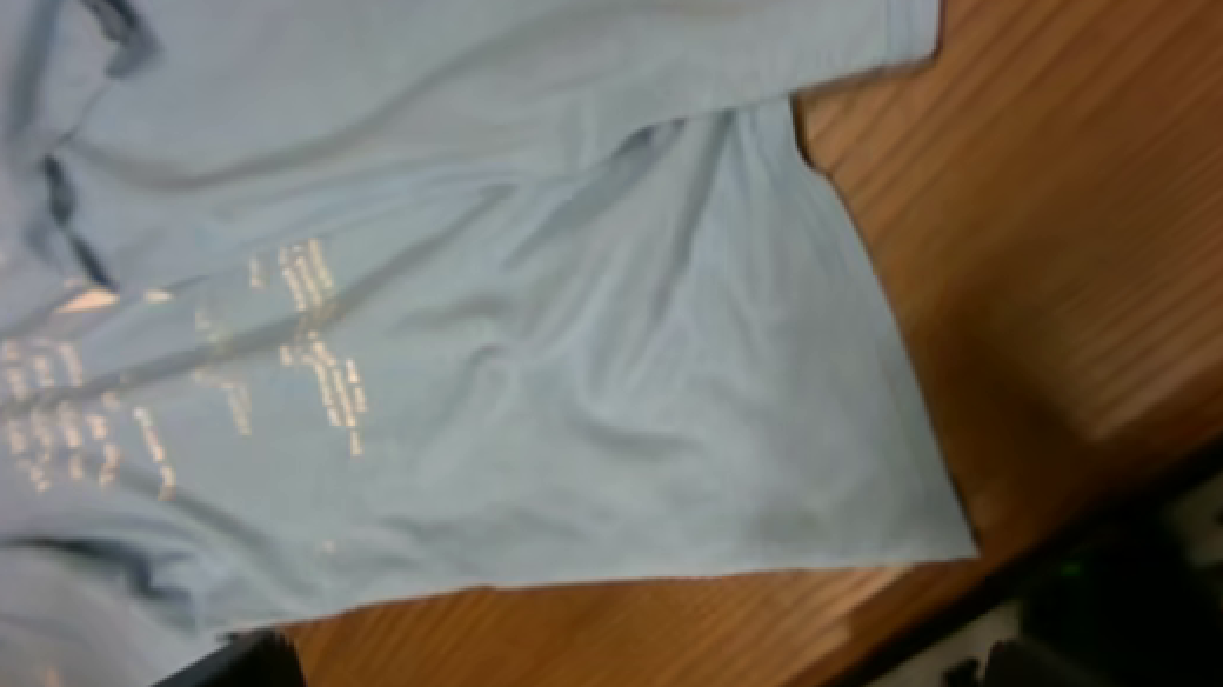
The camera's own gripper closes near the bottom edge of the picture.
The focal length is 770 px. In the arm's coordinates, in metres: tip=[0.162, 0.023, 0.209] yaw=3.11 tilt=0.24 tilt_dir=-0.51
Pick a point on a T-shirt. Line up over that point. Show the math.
T-shirt: at (393, 316)
Where the gripper would land: (765, 313)
Offset right in the image ≈ -0.163 m
Offset up in the image ≈ -0.009 m
Image right, in the arm's axes = (cos(yaw), sin(yaw)) = (cos(3.11), sin(3.11)) = (-1.000, 0.032)
Image up, in the arm's axes = (-sin(yaw), cos(yaw)) = (-0.032, -1.000)
Move = offset right * image right + offset up * image up = -0.163 * (-1.000, 0.032) + (-0.009) * (-0.032, -1.000) = (0.163, 0.004) m
New position = tip + move = (0.162, 0.023) + (0.163, 0.004) = (0.325, 0.027) m
Distance to move = sqrt(0.163^2 + 0.004^2) = 0.163 m
Lined up before moving (within 0.02 m)? 0.163 >= 0.02, so no
